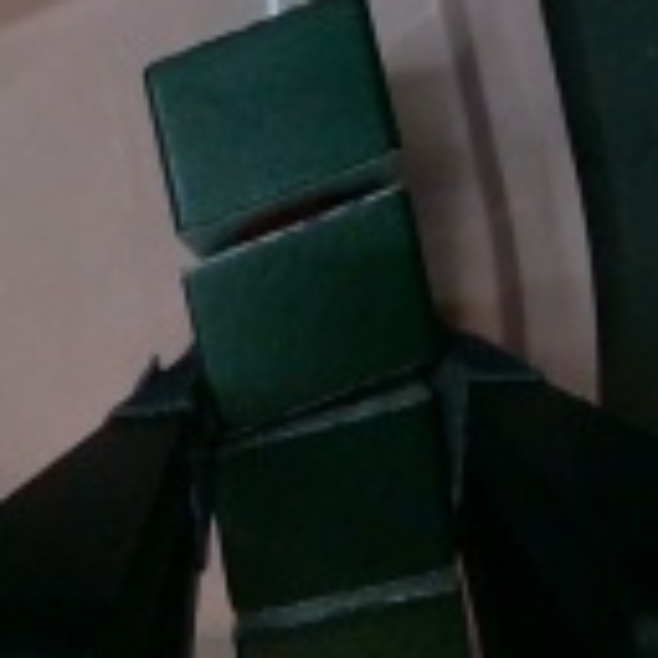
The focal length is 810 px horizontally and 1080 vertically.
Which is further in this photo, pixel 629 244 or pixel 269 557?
pixel 629 244

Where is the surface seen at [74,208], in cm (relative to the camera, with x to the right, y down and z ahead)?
(-5.9, -2.1, 18.2)

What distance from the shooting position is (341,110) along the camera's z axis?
0.388 ft

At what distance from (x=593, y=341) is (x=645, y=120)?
0.106 feet

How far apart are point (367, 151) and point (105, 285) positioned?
0.09 m

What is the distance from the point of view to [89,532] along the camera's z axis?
85 mm

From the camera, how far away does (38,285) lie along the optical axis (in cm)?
19.0

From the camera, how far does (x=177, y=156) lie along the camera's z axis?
4.67 inches

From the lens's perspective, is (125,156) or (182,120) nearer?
(182,120)

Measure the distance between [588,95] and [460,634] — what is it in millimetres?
80

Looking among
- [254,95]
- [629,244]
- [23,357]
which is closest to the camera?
[254,95]

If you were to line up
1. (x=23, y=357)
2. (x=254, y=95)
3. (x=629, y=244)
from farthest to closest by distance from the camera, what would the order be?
(x=23, y=357)
(x=629, y=244)
(x=254, y=95)

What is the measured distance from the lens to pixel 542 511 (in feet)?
0.31

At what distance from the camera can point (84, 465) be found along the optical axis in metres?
0.10

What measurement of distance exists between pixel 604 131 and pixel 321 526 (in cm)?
8.0

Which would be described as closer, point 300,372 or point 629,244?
point 300,372

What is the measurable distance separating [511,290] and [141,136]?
0.268 feet

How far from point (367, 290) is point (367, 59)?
2.6 centimetres

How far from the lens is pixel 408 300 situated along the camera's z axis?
121 mm

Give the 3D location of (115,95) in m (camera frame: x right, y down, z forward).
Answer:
(-0.047, -0.038, 0.173)

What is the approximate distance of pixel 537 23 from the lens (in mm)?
149

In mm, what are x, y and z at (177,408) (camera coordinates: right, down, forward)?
(-21, 8, 113)

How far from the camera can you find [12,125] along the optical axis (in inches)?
7.24
